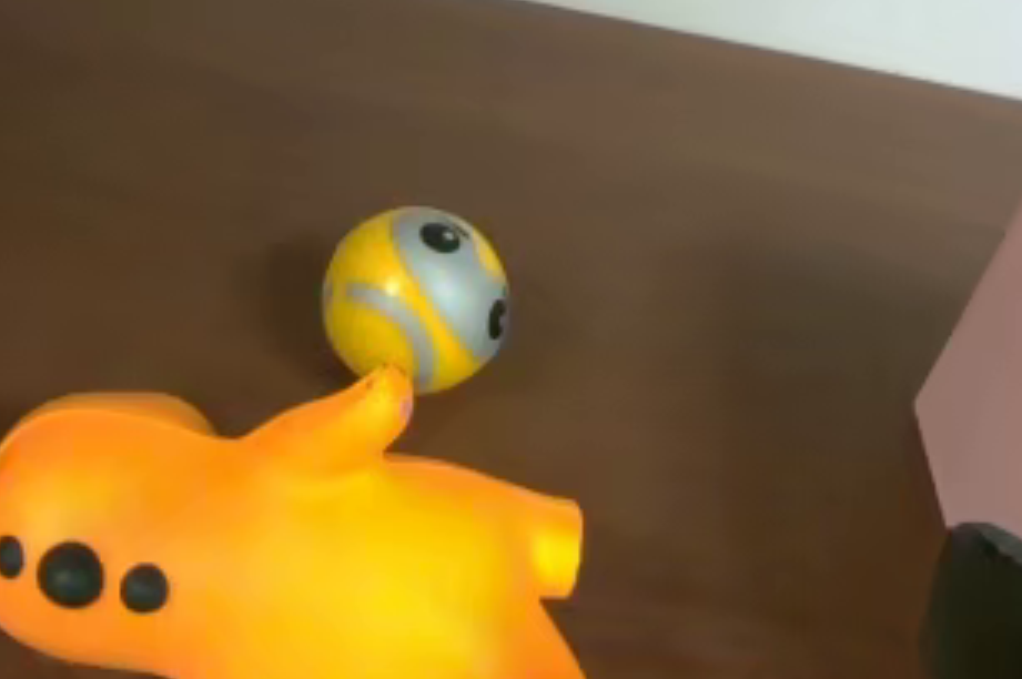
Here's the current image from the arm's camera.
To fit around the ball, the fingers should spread 5.4 cm.
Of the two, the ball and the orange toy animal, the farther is the ball.
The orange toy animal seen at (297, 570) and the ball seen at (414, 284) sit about 10.7 cm from each other.
